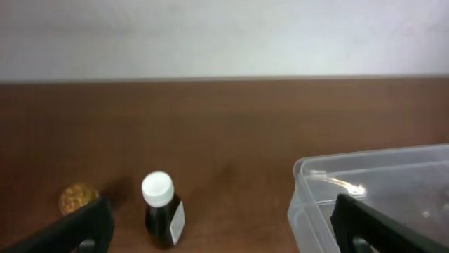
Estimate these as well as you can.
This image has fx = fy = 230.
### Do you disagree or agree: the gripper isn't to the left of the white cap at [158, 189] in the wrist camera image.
Agree

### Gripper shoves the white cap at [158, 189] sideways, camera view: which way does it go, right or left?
Left

